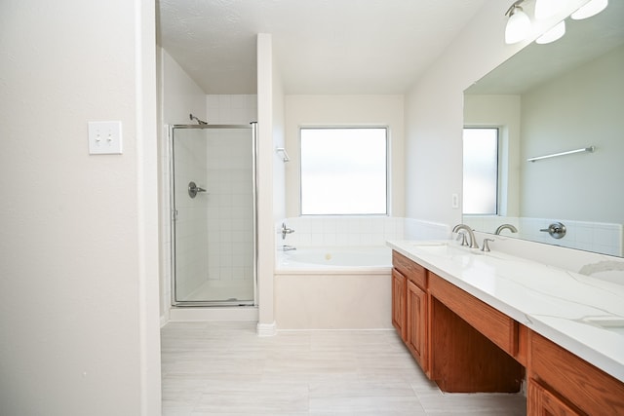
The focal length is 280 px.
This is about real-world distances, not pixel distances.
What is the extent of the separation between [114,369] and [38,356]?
33cm

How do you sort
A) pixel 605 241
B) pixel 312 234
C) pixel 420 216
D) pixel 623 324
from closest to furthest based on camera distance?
1. pixel 623 324
2. pixel 605 241
3. pixel 420 216
4. pixel 312 234

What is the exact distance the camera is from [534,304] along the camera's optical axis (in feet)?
2.77

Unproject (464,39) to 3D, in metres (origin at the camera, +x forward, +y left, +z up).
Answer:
(2.10, -1.15, 1.27)

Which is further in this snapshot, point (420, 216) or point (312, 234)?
point (312, 234)

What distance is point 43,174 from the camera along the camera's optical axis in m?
1.12

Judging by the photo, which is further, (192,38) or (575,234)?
(192,38)

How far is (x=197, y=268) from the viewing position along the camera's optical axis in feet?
9.80

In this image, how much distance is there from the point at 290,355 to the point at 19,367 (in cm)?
139

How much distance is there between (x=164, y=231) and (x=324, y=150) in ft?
6.83

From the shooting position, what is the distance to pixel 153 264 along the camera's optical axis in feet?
3.92

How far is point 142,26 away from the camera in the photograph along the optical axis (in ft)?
3.68

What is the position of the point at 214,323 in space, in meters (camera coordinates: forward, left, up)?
(2.51, 0.88, -1.05)

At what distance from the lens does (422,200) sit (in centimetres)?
293

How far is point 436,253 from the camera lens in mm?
1760

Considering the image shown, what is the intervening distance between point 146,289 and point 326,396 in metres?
1.11

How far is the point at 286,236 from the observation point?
3400 millimetres

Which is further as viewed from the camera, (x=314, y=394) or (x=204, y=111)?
(x=204, y=111)

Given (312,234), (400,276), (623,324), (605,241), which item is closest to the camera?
(623,324)

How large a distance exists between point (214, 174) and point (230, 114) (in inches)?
35.8

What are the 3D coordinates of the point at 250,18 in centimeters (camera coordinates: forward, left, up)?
(206, 46, 140)

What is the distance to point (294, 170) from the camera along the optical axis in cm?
348

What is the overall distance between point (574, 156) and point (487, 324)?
876 mm
